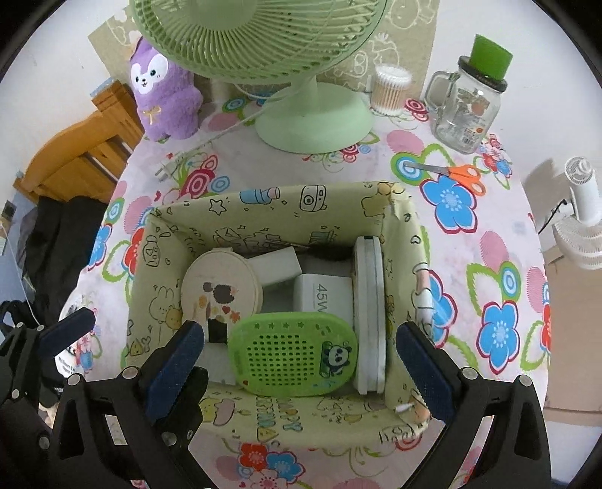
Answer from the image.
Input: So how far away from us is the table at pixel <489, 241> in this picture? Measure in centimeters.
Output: 21.2 cm or so.
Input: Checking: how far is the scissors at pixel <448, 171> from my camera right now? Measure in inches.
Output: 9.9 in.
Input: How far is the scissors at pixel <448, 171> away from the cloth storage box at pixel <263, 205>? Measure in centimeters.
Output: I get 26.0 cm.
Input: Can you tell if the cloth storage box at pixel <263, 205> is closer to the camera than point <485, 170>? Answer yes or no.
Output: Yes
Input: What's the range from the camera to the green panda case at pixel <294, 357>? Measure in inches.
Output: 5.9 in or so.
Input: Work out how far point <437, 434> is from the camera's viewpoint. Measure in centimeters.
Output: Point <437, 434> sits about 15.3 cm away.
